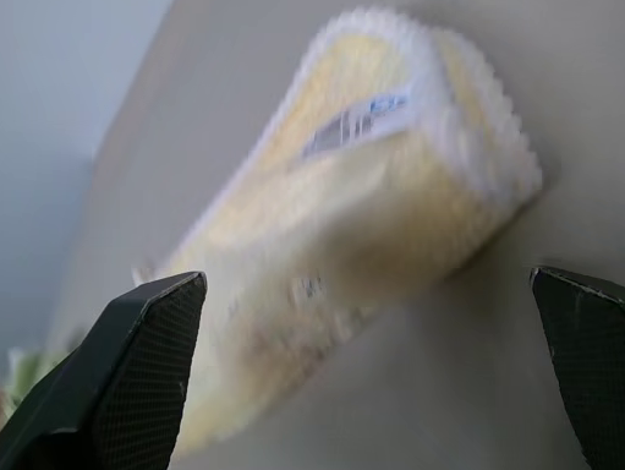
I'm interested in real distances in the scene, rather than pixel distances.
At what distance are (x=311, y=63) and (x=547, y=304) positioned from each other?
0.110 meters

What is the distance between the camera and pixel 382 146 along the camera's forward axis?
0.347 feet

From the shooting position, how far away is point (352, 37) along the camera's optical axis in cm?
14.1

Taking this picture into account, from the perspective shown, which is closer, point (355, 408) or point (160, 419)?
point (160, 419)

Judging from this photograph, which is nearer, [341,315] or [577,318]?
[577,318]

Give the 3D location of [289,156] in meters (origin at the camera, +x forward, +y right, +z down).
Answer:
(0.156, -0.007, -0.025)

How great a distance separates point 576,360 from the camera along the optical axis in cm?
8.0

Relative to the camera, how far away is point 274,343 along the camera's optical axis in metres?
0.134

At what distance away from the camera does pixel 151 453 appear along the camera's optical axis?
7.2 cm

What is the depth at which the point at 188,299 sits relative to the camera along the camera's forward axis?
9.5 cm

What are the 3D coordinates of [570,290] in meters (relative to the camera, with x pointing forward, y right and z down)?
(0.083, 0.045, 0.010)

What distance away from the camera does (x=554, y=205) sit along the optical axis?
0.097 metres

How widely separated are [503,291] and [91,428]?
8.1cm

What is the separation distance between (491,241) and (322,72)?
0.081m

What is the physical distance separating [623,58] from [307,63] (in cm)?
9.9

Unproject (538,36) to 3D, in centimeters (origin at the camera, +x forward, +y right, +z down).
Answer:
(10.7, 5.0, -4.4)

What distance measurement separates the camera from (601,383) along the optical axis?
74mm

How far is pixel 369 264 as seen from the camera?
0.361ft

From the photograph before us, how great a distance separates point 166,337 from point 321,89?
9.8 centimetres

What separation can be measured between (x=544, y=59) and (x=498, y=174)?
2.9cm
